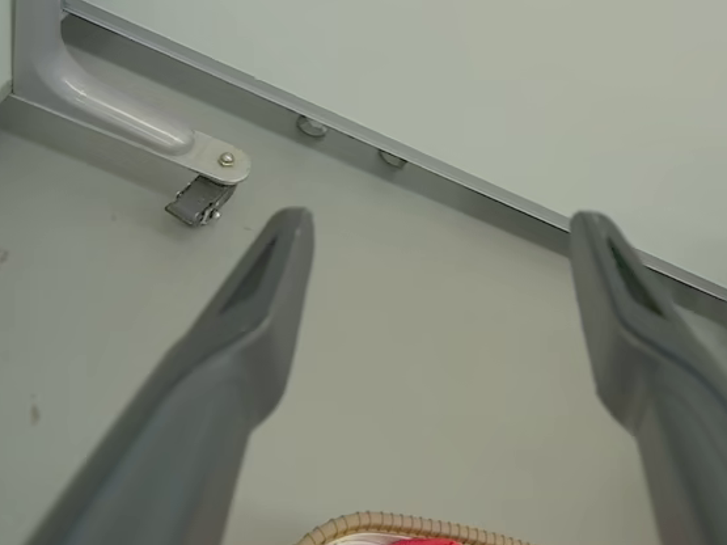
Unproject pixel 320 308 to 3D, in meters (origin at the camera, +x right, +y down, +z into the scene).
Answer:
(-0.040, 0.034, 0.643)

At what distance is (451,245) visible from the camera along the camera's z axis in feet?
2.50

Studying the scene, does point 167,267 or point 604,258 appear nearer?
point 604,258

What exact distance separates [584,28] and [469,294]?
0.32 meters

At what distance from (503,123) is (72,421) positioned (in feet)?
1.56

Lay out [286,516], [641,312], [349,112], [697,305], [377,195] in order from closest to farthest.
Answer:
[641,312], [286,516], [349,112], [377,195], [697,305]

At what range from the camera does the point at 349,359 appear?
0.63m

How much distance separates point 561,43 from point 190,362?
0.58 meters

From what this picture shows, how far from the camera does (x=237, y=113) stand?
2.439ft

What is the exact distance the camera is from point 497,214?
2.727 feet

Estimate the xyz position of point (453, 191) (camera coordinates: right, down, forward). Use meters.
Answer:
(0.119, -0.105, 0.820)

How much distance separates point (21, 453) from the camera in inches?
19.17

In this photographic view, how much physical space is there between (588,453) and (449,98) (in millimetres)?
400

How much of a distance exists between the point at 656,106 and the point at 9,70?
591 millimetres

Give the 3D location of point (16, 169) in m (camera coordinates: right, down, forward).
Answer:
(-0.313, -0.095, 0.597)

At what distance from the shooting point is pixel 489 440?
63.9 centimetres

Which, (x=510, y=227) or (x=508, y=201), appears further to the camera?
(x=510, y=227)

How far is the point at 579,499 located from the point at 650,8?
1.562 ft

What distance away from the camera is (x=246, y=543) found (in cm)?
51.1

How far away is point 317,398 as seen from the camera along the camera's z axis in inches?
23.43

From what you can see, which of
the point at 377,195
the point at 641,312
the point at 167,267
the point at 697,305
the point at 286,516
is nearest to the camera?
the point at 641,312

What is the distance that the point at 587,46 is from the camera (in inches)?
22.42

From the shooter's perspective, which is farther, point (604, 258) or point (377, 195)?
point (377, 195)
